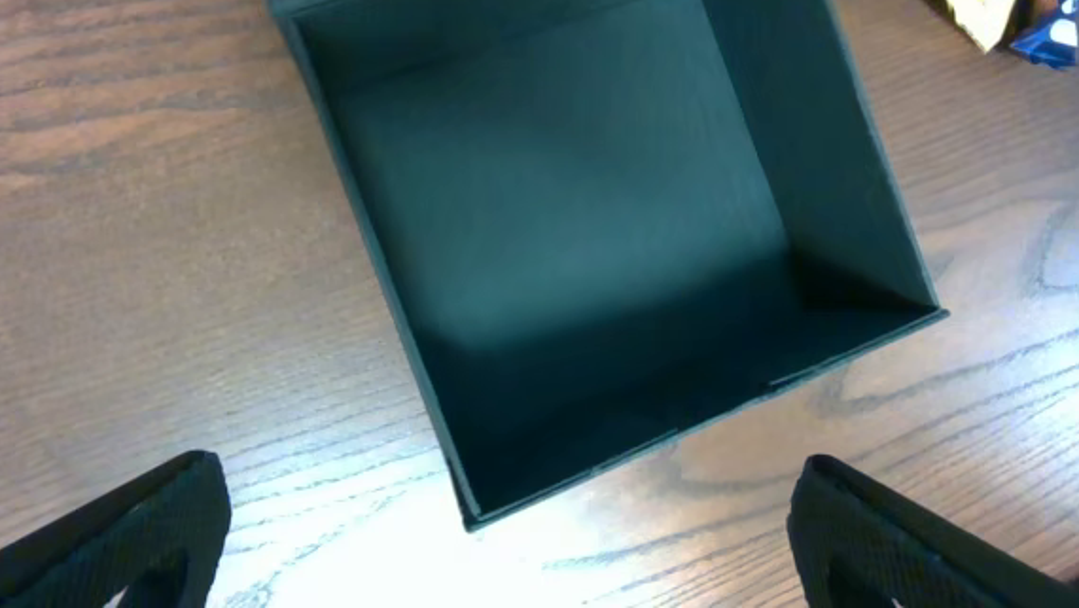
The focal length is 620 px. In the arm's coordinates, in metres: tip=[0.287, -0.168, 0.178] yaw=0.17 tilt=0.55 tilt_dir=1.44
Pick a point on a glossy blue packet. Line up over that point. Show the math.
Glossy blue packet: pixel (1049, 40)
Spot straight below the gripper: (441, 391)
Gap right in the image ≈ 0.312 m
Gap up in the image ≈ 0.167 m
Image right, in the arm's axes = (cos(yaw), sin(yaw)) = (cos(0.17), sin(0.17)) = (0.986, 0.169)
Image up, in the arm's axes = (-sin(yaw), cos(yaw)) = (-0.169, 0.986)
Move = gap right · image right + gap up · image up = 0.312 · (0.986, 0.169) + 0.167 · (-0.169, 0.986) = (0.279, 0.217) m
New position = tip + move = (0.287, -0.168) + (0.279, 0.217) = (0.566, 0.049) m
Distance to move = √(0.279² + 0.217²) = 0.353 m
Lined up already (within 0.02 m)? 0.353 ≥ 0.02, so no
